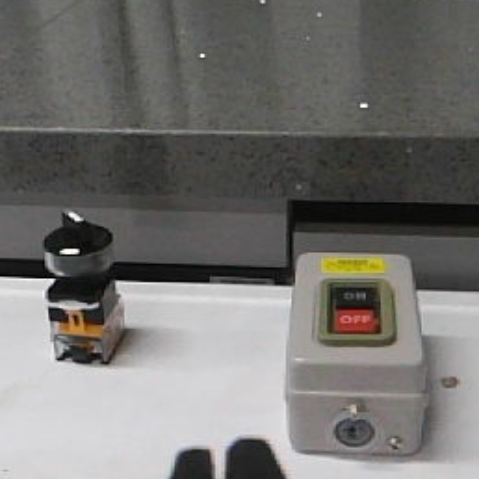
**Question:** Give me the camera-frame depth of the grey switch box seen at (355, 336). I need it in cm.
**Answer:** 38.5 cm

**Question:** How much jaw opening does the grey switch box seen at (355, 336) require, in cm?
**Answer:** 5.6 cm

